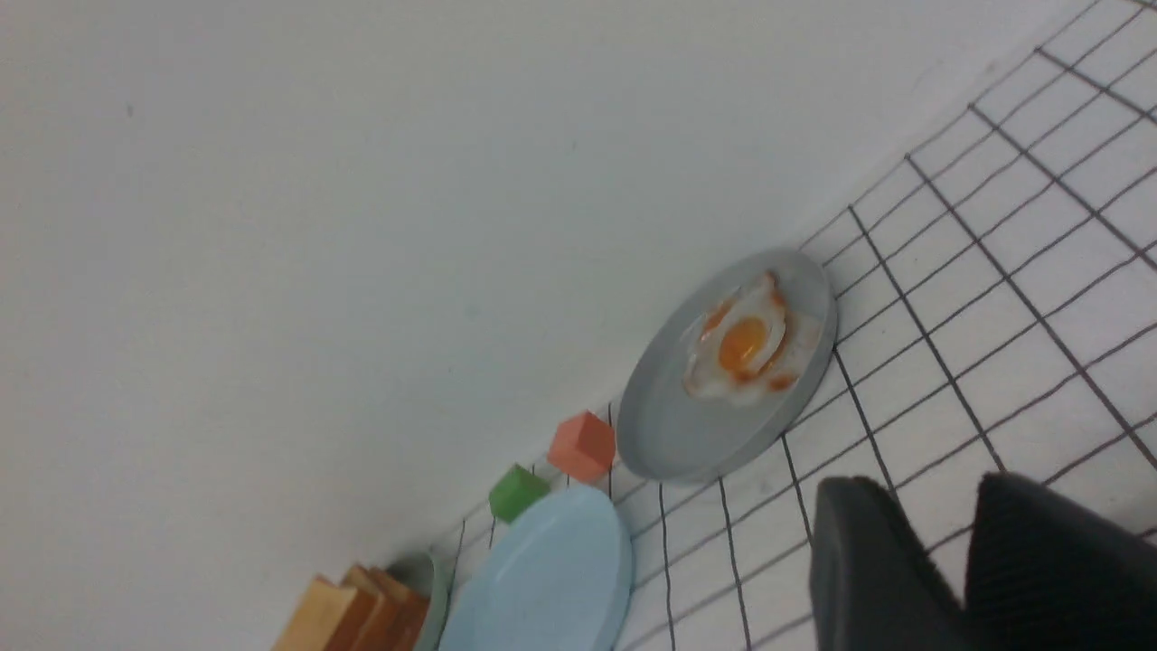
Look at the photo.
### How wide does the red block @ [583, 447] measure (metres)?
0.047

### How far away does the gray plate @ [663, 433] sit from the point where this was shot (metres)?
0.573

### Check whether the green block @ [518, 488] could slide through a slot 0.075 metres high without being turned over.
Yes

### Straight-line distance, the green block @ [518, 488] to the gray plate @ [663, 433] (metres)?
0.125

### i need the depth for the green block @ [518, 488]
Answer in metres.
0.620

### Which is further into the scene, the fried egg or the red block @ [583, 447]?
red block

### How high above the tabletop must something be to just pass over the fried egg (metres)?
0.024

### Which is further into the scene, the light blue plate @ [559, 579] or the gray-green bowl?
gray-green bowl

